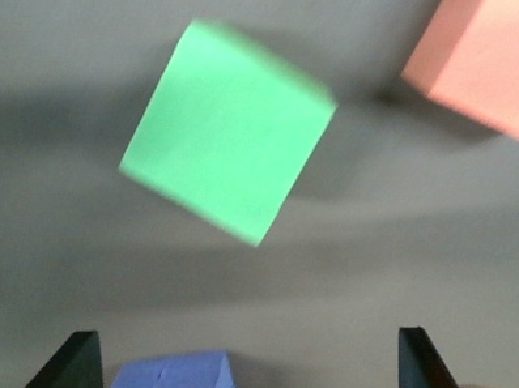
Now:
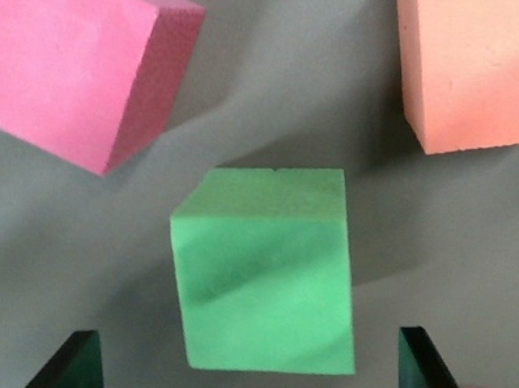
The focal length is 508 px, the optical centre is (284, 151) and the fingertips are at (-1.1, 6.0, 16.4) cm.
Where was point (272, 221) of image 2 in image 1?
[276, 84]
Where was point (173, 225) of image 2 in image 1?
[182, 40]
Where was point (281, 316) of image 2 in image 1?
[228, 165]
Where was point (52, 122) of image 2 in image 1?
out of view
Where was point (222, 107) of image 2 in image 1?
out of view
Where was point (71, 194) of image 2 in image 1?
out of view
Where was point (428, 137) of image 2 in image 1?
[438, 81]
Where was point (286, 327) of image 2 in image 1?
[225, 177]
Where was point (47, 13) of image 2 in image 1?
out of view
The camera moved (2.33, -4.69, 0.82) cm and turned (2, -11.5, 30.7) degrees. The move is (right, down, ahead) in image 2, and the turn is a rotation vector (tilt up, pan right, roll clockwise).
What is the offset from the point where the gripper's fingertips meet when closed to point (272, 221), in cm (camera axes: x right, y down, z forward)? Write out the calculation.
In image 1: (276, 84)
Lens distortion: small
Corrected for the turn = (276, 84) rotated by (-2, 11.5, -30.7) degrees = (345, 87)
Parallax in y = 87 - 221 = -134 px
Pixels from centre = 87 - 151 = -64 px
Depth = (focal length · move down - pixels from centre · move ahead) / parallax = (508 · (-4.69) - (-64) · 0.82) / (-134) = (-2382.52 - (-52.48)) / (-134) = -2330.04 / (-134) = 17.4 cm
Right of the camera = (x - centre x) · depth / focal length = (272 - 284) · 17.4 / 508 = -0.4 cm
Down from the camera = (y - centre y) · depth / focal length = (221 - 151) · 17.4 / 508 = 2.4 cm
From the fingertips = (right, down, depth) - fingertips = (-0.4, 2.4, 17.4) - (-1.1, 6.0, 16.4) = (0.7, -3.6, 1.0) cm
If I closed now, would that point be between the fingertips? no
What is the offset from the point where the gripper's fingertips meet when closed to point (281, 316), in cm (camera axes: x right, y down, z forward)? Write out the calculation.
In image 1: (228, 165)
Lens distortion: small
Corrected for the turn = (228, 165) rotated by (-2, 11.5, -30.7) degrees = (345, 182)
Parallax in y = 182 - 316 = -134 px
Pixels from centre = 182 - 151 = 31 px
Depth = (focal length · move down - pixels from centre · move ahead) / parallax = (508 · (-4.69) - 31 · 0.82) / (-134) = (-2382.52 - 25.42) / (-134) = -2407.94 / (-134) = 18.0 cm
Right of the camera = (x - centre x) · depth / focal length = (281 - 284) · 18.0 / 508 = -0.1 cm
Down from the camera = (y - centre y) · depth / focal length = (316 - 151) · 18.0 / 508 = 5.8 cm
From the fingertips = (right, down, depth) - fingertips = (-0.1, 5.8, 18.0) - (-1.1, 6.0, 16.4) = (1.0, -0.2, 1.6) cm
If I closed now, would that point be between the fingertips? no
